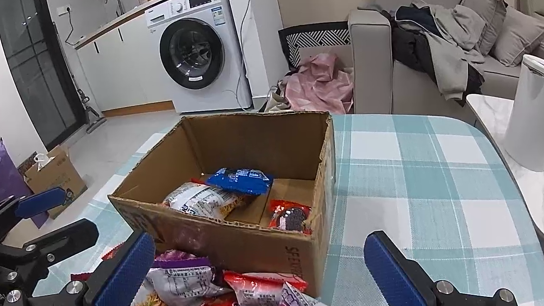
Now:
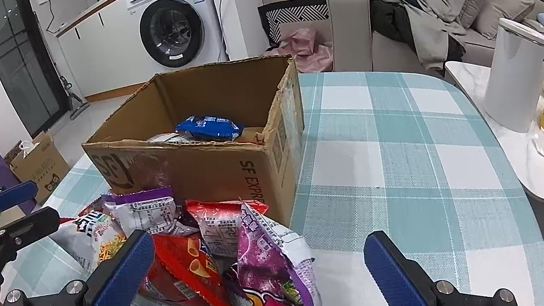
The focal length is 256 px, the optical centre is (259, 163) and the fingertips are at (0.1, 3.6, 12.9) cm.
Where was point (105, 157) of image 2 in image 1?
[135, 214]
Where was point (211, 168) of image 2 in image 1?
[253, 245]
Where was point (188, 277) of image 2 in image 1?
out of view
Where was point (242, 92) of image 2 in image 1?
[276, 147]
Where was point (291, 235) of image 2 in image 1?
out of view
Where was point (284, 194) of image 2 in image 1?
[320, 264]
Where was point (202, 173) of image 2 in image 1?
[242, 248]
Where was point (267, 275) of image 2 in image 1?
out of view
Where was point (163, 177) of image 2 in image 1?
[197, 243]
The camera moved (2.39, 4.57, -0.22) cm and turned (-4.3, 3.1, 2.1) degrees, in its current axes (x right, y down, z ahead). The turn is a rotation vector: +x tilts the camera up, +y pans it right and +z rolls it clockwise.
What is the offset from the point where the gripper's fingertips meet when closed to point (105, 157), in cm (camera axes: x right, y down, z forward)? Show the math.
Match in image 1: (135, 214)
Lens distortion: too large to triangulate
Depth by eye: about 23.3 cm
Right of the camera: about -16.2 cm
Down from the camera: about -0.6 cm
From the fingertips = (right, down, depth) - fingertips = (-16.2, -0.6, 23.3) - (0.1, 3.6, 12.9) = (-16.3, -4.2, 10.4) cm
Between the fingers? no
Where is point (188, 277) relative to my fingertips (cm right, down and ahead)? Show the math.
Match in image 1: out of view, so can't triangulate
Depth by eye: about 16.9 cm
Right of the camera: about -5.2 cm
Down from the camera: about 8.4 cm
From the fingertips = (right, down, depth) - fingertips = (-5.2, 8.4, 16.9) - (0.1, 3.6, 12.9) = (-5.3, 4.8, 4.0) cm
Between the fingers? no
